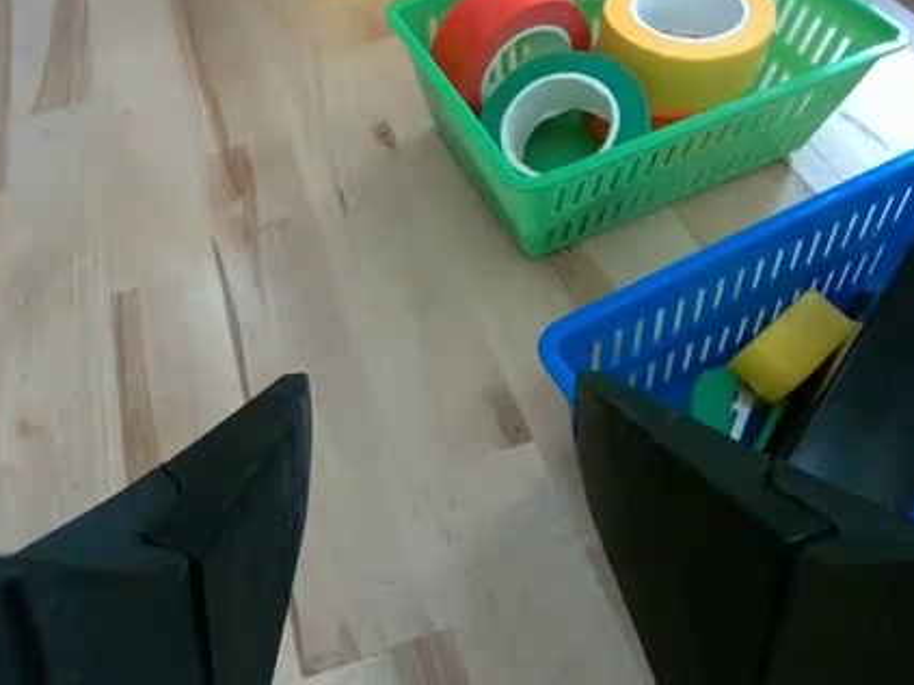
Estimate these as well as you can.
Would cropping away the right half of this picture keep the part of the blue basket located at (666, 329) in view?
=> No
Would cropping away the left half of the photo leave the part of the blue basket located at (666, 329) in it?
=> Yes
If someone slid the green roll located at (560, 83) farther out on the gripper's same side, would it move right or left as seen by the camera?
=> Right
